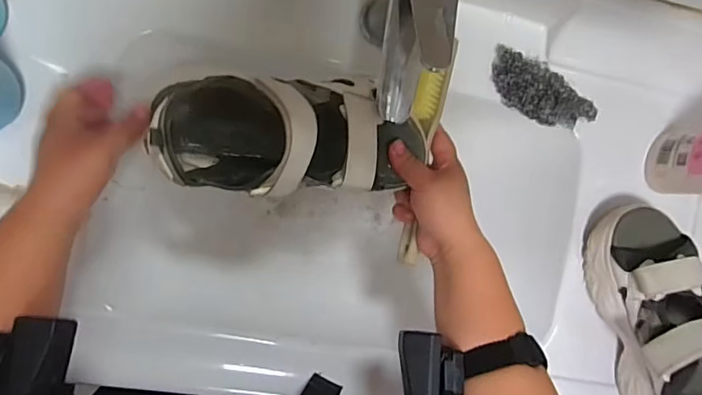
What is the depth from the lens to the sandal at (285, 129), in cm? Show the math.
Edges: (144, 139), (427, 148)
Physical size across the view ~ 23.1 cm
Size in pixels = sqrt((427 - 144)**2 + (148 - 139)**2) = 283 px
Focal length ~ 510 px
Depth = focal length * physical size / size in pixels = 510 * 23.1 / 283 = 41.6 cm
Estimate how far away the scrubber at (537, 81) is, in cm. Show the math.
Edges: (491, 63), (595, 120)
Physical size across the view ~ 12.3 cm
Size in pixels = sqrt((595 - 491)**2 + (120 - 63)**2) = 119 px
Depth = focal length * physical size / size in pixels = 510 * 12.3 / 119 = 52.7 cm
